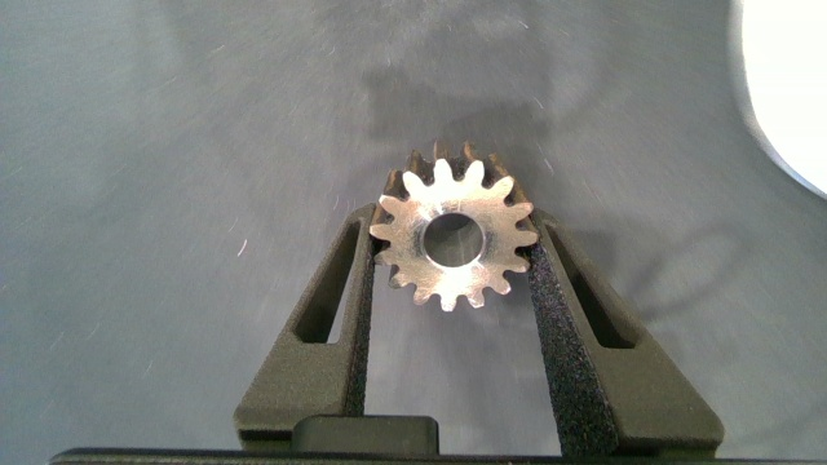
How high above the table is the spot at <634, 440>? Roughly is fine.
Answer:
The spot at <634, 440> is 10 cm above the table.
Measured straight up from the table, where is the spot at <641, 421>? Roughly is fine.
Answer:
The spot at <641, 421> is 10 cm above the table.
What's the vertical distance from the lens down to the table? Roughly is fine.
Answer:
The camera is 15 cm above the table.
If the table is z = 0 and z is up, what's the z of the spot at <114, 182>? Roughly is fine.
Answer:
The spot at <114, 182> is 0 cm above the table.
